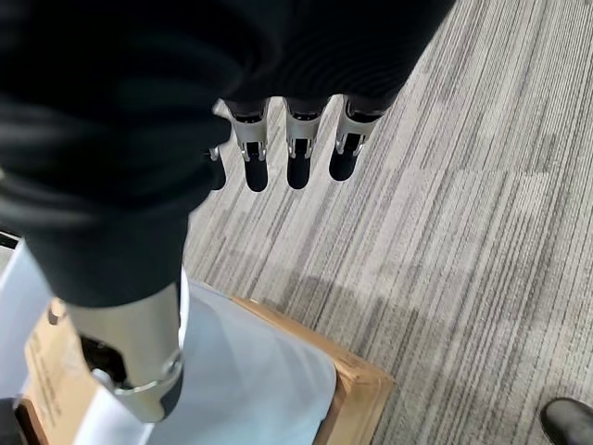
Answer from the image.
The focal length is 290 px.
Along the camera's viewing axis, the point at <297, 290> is 0.724m out.
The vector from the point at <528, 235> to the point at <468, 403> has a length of 0.302m.
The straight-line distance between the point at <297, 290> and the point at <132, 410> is 0.648m.
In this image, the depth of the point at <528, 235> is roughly 0.506m.
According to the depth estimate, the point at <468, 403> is 0.476m from the camera.
